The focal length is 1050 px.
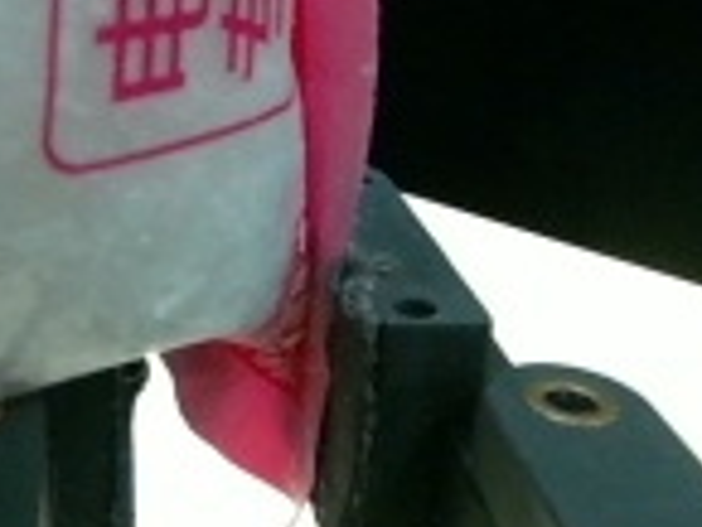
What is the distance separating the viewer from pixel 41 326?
7.0 centimetres

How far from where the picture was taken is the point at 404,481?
8.4 centimetres

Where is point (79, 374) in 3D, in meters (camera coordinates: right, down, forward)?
(-0.019, 0.008, 0.074)

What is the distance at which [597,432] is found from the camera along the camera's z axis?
77 mm

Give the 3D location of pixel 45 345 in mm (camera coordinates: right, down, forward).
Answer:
(-21, 6, 71)

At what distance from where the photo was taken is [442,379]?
0.081 m

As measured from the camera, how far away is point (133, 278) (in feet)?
0.239

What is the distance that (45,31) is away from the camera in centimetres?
6.1

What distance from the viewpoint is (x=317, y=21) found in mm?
79

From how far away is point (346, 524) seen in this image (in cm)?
8.7

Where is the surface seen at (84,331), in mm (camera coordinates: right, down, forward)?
(-19, 5, 72)

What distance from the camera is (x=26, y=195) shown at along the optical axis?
65 mm
